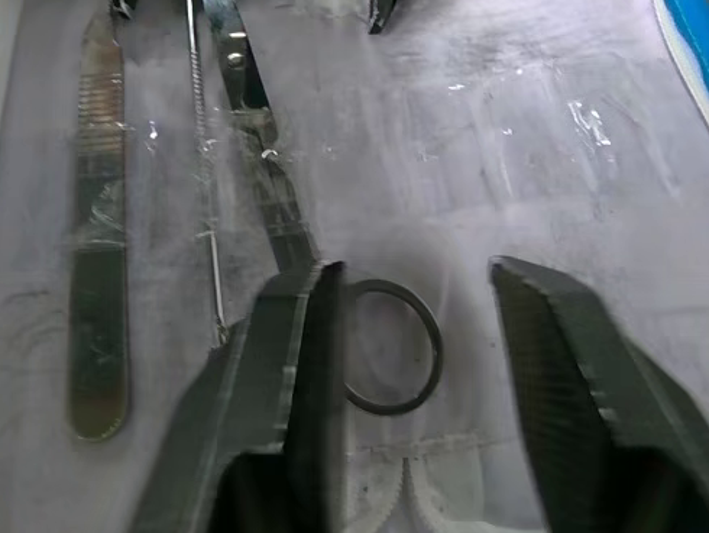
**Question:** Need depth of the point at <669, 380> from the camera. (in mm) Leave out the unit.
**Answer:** 65

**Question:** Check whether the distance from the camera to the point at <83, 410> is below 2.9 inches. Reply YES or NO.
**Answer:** NO

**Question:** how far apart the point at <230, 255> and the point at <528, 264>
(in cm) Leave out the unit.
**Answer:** 5.9

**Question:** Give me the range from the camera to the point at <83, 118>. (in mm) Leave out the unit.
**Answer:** 128

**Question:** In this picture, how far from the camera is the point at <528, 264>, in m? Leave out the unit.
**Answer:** 0.096

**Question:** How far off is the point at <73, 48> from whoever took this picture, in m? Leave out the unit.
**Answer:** 0.135

